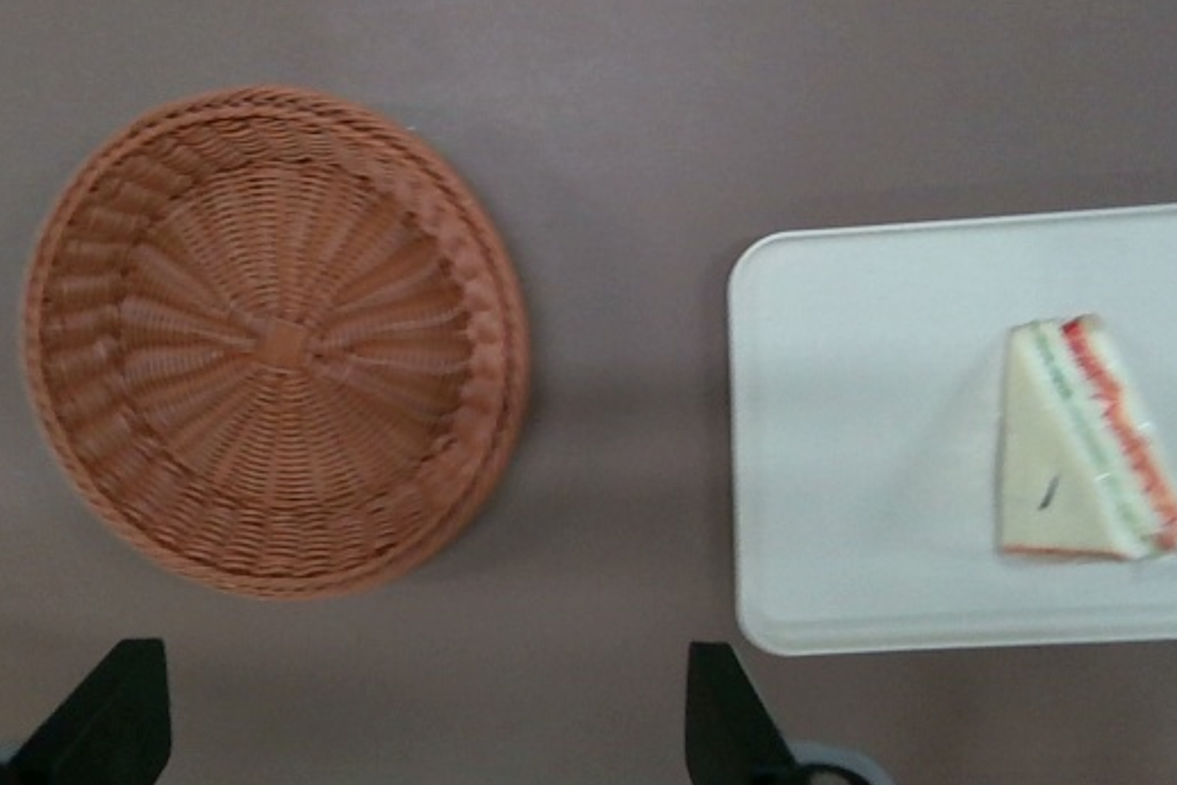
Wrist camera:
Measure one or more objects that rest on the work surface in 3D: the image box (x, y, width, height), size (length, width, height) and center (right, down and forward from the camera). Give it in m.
- brown wicker basket: [23, 89, 505, 509]; [0.282, 0.280, 0.059]; [-0.179, -0.025, 0.507] m

